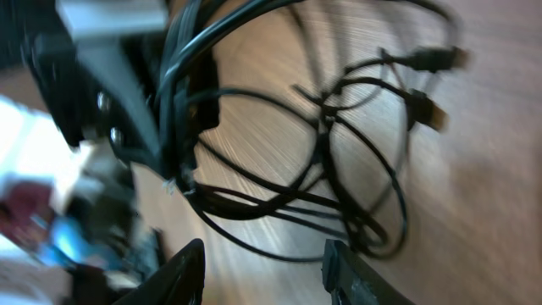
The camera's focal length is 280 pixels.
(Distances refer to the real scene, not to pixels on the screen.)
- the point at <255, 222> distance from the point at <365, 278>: 315 millimetres
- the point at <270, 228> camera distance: 347 millimetres
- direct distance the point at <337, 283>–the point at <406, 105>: 236 millimetres
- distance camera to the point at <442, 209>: 221 millimetres
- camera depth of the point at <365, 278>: 66 millimetres
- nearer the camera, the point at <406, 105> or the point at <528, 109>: The point at <528, 109>
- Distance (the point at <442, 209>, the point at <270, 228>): 194 millimetres
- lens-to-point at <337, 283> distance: 83 millimetres
